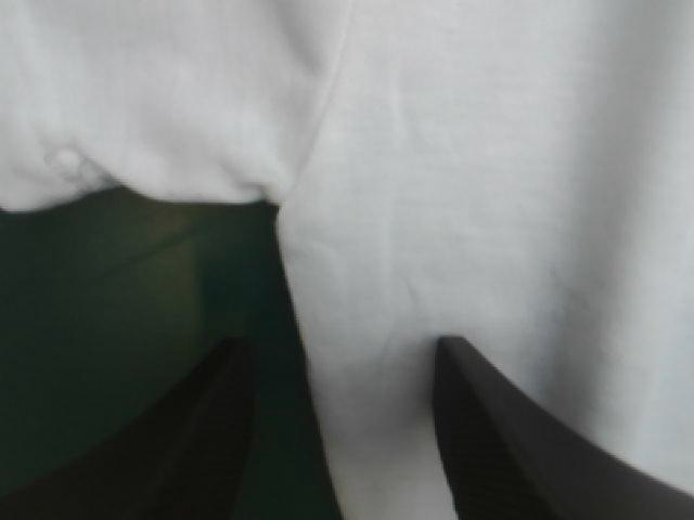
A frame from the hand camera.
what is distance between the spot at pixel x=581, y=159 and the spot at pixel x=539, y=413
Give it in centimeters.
5.2 centimeters.

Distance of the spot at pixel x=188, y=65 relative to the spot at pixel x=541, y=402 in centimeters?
10.7 centimeters.

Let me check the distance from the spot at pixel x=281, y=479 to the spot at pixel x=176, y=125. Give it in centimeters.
9.0 centimeters.

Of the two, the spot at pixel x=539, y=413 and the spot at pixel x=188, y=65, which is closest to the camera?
The spot at pixel x=539, y=413.

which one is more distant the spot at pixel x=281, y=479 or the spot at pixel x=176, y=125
The spot at pixel x=281, y=479.

